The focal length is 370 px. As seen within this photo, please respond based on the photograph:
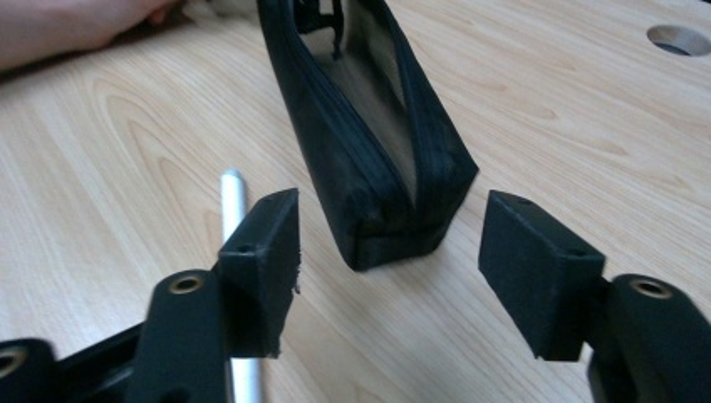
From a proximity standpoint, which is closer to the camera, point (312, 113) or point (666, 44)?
point (312, 113)

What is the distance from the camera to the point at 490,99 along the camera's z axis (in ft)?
0.887

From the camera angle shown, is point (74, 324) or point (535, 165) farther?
point (535, 165)

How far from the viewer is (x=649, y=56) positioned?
30.1cm

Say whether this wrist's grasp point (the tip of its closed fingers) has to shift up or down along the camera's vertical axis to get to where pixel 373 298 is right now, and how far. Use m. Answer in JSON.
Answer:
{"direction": "down", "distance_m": 0.042}

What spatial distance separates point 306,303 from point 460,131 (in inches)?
6.09

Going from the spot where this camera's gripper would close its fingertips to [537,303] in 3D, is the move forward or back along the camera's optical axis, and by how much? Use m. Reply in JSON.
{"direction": "back", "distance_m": 0.036}

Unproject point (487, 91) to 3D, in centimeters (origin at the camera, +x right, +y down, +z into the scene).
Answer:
(10.1, -8.3, 27.7)

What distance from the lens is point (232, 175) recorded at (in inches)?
8.57

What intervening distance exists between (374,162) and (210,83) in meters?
0.202

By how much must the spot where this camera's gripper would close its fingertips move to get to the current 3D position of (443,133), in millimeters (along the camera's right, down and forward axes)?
(29, -35, 43)

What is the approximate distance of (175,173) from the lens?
0.232 meters

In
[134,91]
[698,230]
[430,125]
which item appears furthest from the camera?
[134,91]

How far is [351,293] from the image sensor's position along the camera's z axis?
185 millimetres

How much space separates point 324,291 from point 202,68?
222 mm

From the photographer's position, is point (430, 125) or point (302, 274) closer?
point (430, 125)

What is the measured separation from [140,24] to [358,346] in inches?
13.92

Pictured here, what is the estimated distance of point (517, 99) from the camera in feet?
0.886

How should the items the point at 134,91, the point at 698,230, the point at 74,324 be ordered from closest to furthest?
the point at 74,324 < the point at 698,230 < the point at 134,91

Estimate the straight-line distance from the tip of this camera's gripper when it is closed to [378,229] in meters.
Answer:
0.038

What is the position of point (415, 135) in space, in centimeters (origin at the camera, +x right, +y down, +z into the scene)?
(2.5, -2.8, 15.3)

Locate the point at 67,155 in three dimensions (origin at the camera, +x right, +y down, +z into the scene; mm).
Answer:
(-193, -31, 243)

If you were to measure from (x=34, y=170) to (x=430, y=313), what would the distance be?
26.3 centimetres

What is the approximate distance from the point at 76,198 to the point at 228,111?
0.111 meters

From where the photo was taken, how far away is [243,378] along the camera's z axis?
157 millimetres

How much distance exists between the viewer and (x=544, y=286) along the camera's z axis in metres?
0.074

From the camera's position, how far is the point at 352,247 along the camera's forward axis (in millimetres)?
165
